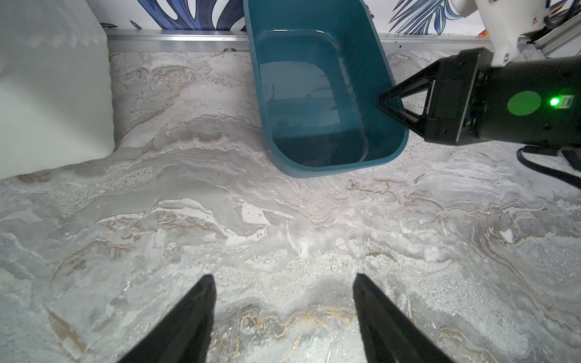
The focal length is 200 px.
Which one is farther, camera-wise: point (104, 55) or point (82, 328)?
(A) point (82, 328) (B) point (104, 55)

B

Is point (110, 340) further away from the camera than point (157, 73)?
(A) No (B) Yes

A

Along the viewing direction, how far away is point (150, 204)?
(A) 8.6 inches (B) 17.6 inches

A

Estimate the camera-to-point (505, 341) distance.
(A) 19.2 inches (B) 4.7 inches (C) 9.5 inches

C

